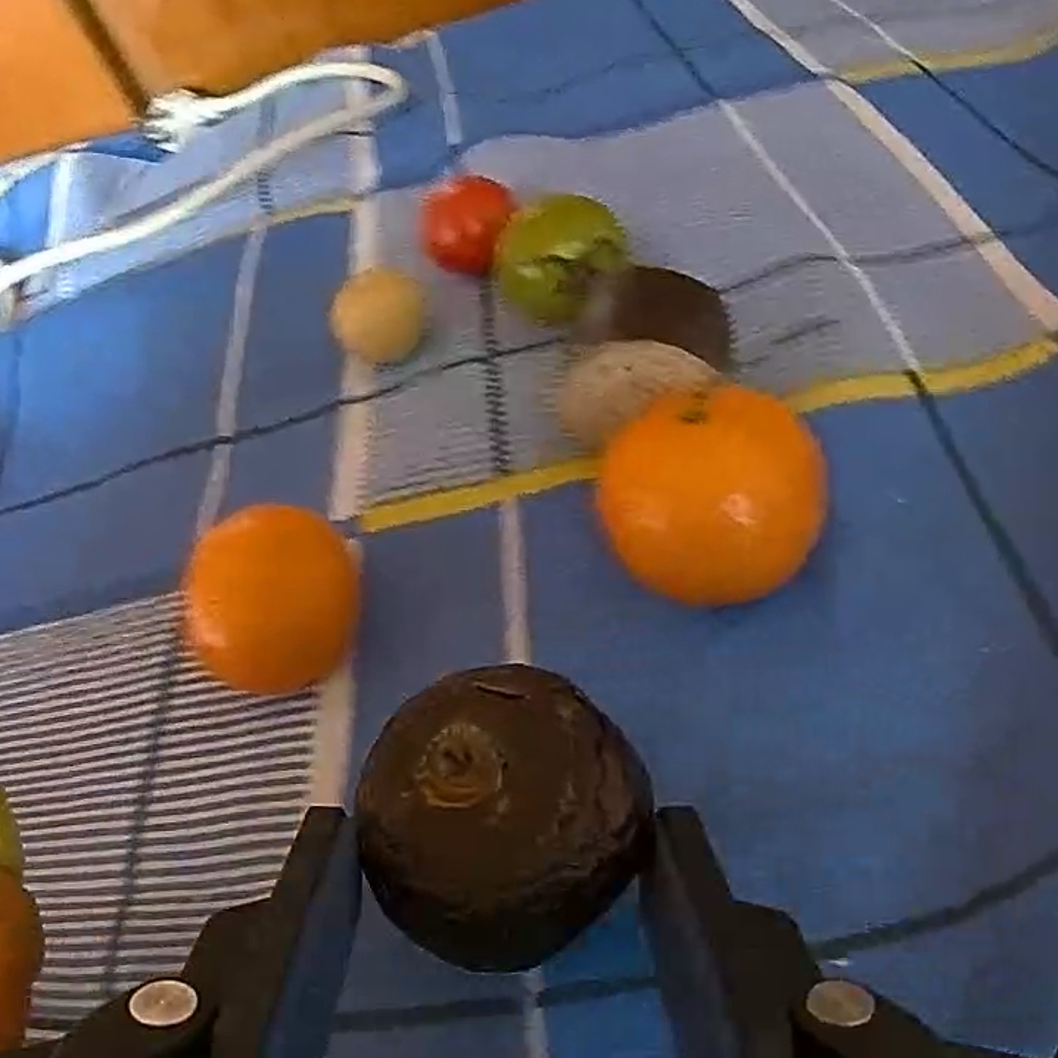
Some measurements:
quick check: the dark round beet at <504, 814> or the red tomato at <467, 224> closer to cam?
the dark round beet

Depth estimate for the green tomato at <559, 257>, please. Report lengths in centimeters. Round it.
20 centimeters

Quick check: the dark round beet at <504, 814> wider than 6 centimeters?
no

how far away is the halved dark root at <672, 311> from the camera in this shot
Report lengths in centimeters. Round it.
17 centimeters

